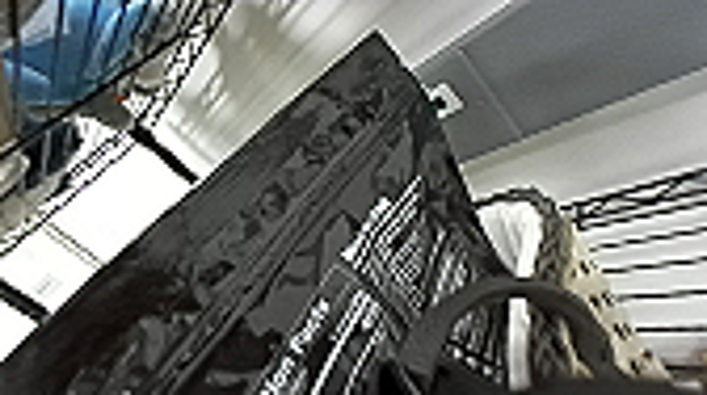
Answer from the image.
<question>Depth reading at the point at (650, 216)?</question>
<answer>Approx. 42.5 cm.</answer>
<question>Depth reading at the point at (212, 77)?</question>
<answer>Approx. 59.2 cm.</answer>
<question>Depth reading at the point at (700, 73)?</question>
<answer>Approx. 31.8 cm.</answer>
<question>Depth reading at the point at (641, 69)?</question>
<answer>Approx. 30.1 cm.</answer>
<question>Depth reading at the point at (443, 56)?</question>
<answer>Approx. 37.1 cm.</answer>
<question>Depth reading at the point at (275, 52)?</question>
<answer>Approx. 49.9 cm.</answer>
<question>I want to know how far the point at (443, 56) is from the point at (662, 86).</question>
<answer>Approx. 20.0 cm.</answer>
